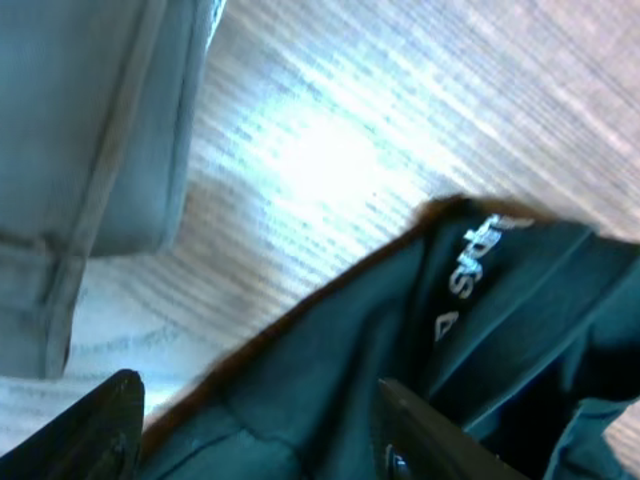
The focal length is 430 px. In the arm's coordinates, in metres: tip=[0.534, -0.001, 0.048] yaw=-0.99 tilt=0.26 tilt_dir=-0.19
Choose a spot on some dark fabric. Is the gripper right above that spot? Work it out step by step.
Dark fabric: at (494, 312)
Where the gripper would land: (228, 300)
Offset right in the image ≈ 0.073 m
Offset up in the image ≈ 0.004 m
Image right, in the arm's axes = (cos(yaw), sin(yaw)) = (cos(-0.99), sin(-0.99)) = (0.549, -0.836)
Image up, in the arm's axes = (-sin(yaw), cos(yaw)) = (0.836, 0.549)
Move = offset right × image right + offset up × image up = 0.073 × (0.549, -0.836) + 0.004 × (0.836, 0.549) = (0.043, -0.059) m
New position = tip + move = (0.534, -0.001) + (0.043, -0.059) = (0.577, -0.060) m
Length of the move = √(0.043² + (-0.059)²) = 0.073 m
Lined up (within 0.02 m)? 0.073 ≥ 0.02, so no
